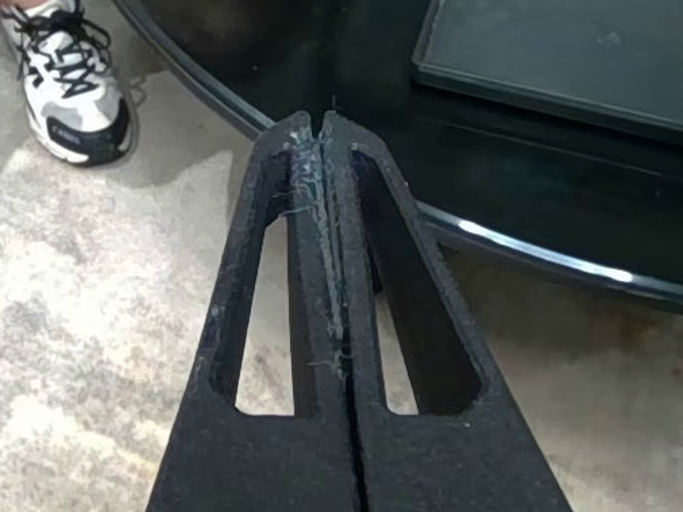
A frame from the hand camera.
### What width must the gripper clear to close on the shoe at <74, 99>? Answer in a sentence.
From the image, the width of the shoe at <74, 99> is estimated at 10.3 centimeters.

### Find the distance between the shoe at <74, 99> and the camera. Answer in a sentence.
The shoe at <74, 99> lies at roughly 99.5 centimeters from the camera.

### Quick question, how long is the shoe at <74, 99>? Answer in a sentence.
The span of the shoe at <74, 99> along its longest direction is 18.6 centimeters.

